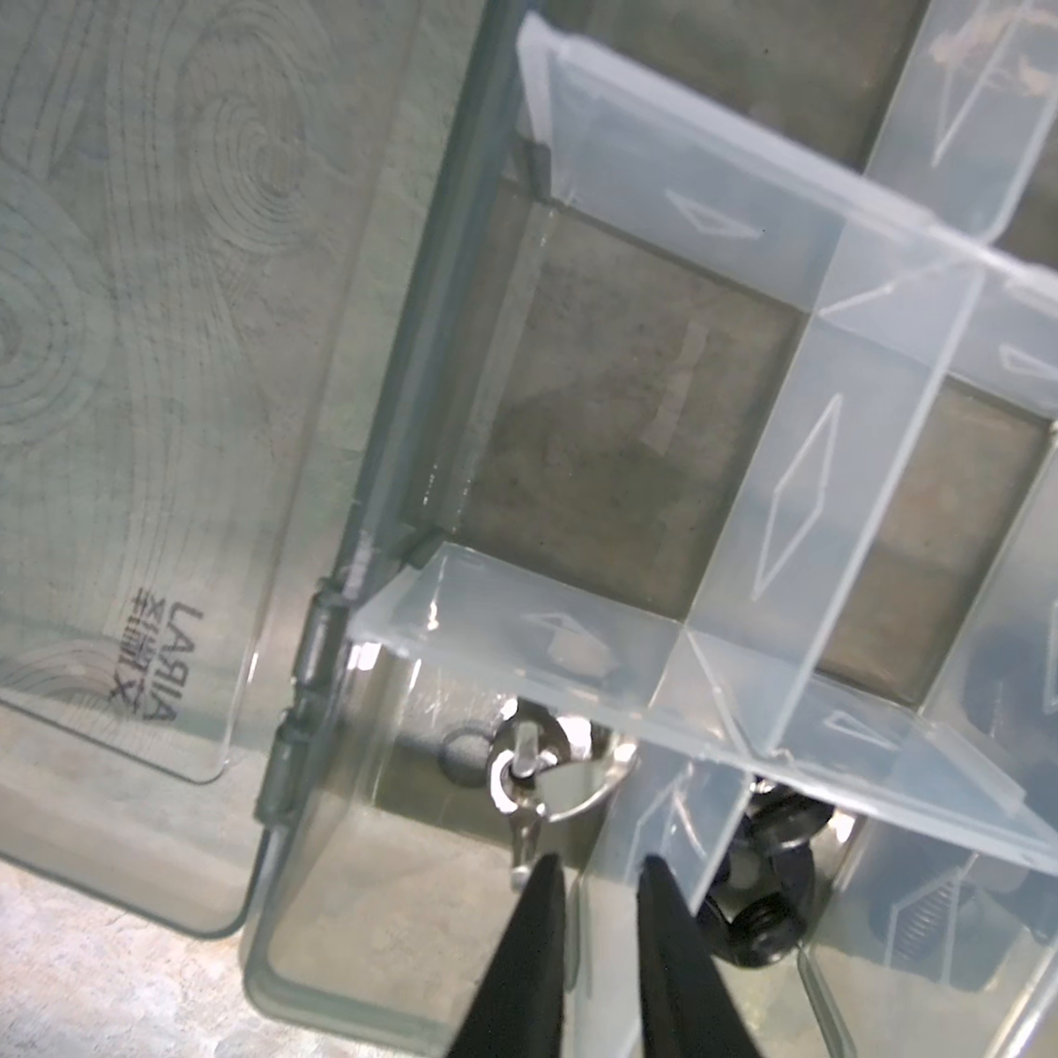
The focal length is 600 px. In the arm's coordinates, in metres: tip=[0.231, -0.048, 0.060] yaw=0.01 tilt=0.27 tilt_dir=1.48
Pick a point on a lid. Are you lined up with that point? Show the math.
Lid: at (68, 200)
Going straight down, the gripper lands at: (588, 720)
Offset right in the image: about -0.105 m
Offset up in the image: about 0.109 m
Image right, in the arm's axes = (cos(yaw), sin(yaw)) = (cos(0.01), sin(0.01)) = (1.000, 0.010)
Image up, in the arm's axes = (-sin(yaw), cos(yaw)) = (-0.010, 1.000)
Move = offset right * image right + offset up * image up = -0.105 * (1.000, 0.010) + 0.109 * (-0.010, 1.000) = (-0.106, 0.108) m
Goal = tip + move = (0.231, -0.048) + (-0.106, 0.108) = (0.125, 0.060) m
Distance to move = sqrt((-0.106)^2 + 0.108^2) = 0.151 m
Lined up (within 0.02 m)? 0.151 >= 0.02, so no
